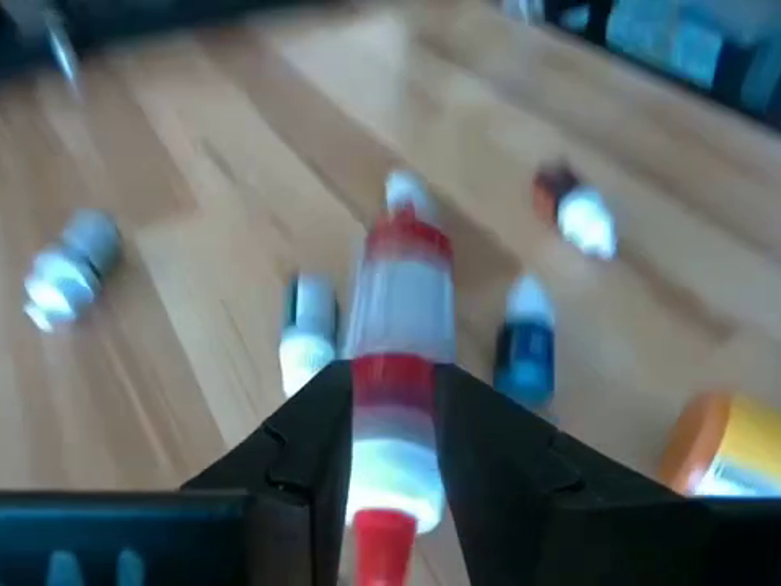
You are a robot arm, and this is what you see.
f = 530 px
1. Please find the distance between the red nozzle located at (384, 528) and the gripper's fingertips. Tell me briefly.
The fingertips are 0.027 meters from the red nozzle located at (384, 528).
